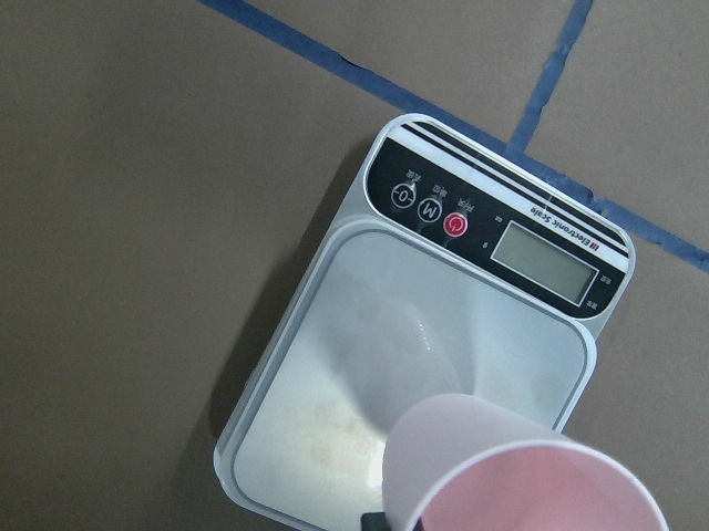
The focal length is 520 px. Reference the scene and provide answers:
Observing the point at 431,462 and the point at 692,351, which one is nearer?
the point at 431,462

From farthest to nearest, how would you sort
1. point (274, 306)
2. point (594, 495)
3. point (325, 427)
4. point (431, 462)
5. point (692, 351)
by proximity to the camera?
1. point (692, 351)
2. point (274, 306)
3. point (325, 427)
4. point (594, 495)
5. point (431, 462)

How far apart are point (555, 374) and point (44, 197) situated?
0.26 m

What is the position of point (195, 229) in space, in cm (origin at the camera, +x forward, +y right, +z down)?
(25.5, -7.9, -1.9)

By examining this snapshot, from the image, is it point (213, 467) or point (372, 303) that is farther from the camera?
point (213, 467)

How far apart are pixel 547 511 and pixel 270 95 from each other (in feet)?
0.73

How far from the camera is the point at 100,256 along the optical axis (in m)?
0.25

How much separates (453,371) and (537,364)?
43 millimetres

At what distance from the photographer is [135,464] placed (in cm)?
26.6

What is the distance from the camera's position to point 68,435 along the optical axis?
0.853 feet

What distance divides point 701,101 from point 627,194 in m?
0.06

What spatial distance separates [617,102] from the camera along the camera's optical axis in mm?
273

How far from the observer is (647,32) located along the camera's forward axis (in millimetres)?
270

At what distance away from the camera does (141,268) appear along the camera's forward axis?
254 millimetres

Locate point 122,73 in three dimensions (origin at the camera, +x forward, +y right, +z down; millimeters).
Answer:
(243, -110, -92)

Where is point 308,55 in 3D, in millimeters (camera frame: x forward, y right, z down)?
(252, -23, -104)

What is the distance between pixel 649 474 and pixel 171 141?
32.5 centimetres

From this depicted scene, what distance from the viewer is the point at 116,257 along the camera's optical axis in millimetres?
252

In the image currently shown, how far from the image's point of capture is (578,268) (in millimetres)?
260

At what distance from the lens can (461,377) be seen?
0.25 meters

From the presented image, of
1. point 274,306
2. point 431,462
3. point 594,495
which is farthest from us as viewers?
point 274,306

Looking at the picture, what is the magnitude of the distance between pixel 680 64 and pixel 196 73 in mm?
252
